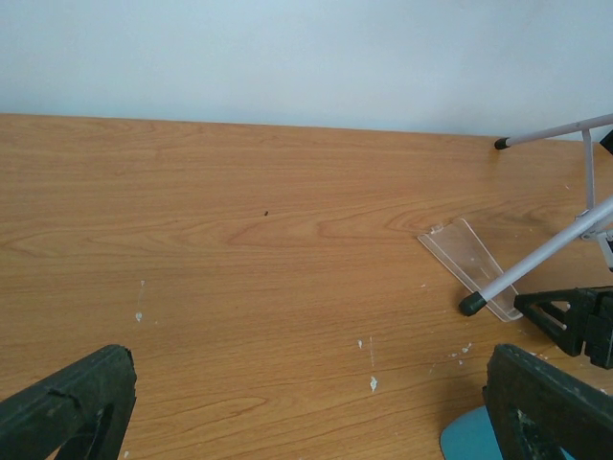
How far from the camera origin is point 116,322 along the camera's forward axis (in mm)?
323

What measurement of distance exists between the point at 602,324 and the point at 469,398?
0.136 metres

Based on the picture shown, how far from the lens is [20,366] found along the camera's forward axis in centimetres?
28.6

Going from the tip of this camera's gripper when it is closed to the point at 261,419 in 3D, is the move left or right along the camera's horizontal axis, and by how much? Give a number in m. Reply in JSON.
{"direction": "left", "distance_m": 0.035}

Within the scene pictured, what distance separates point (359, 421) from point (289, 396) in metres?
0.063

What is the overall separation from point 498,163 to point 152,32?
55.5 centimetres

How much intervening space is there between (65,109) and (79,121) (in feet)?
0.099

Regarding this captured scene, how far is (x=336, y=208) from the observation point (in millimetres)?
473

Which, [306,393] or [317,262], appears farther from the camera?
[317,262]

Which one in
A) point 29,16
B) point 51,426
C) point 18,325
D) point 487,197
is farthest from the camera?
point 487,197

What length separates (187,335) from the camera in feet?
1.084

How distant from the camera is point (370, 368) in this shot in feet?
1.147

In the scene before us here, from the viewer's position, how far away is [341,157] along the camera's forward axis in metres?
0.540

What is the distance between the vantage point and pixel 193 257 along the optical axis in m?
0.382

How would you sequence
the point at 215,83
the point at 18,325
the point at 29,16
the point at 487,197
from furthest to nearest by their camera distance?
the point at 487,197
the point at 215,83
the point at 29,16
the point at 18,325

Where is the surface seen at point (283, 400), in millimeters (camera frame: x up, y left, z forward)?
(-142, 17, 315)

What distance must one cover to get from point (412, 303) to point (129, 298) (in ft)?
0.937

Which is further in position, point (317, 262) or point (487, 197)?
point (487, 197)

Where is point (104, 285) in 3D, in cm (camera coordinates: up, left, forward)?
(-4.9, 18.2, 34.2)

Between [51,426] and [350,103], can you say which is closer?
[51,426]

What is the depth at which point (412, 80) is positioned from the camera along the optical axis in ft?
1.841

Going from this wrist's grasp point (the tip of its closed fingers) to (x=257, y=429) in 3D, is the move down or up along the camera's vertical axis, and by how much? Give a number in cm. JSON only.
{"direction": "down", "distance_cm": 12.3}

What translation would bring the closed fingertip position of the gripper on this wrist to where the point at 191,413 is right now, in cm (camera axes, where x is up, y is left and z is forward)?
(-10.8, 9.0, 19.7)

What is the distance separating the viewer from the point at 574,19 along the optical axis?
542mm

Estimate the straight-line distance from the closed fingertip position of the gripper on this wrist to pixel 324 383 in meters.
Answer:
0.257

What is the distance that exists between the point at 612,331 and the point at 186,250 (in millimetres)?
402

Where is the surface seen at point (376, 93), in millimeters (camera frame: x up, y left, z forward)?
(208, -111, 566)
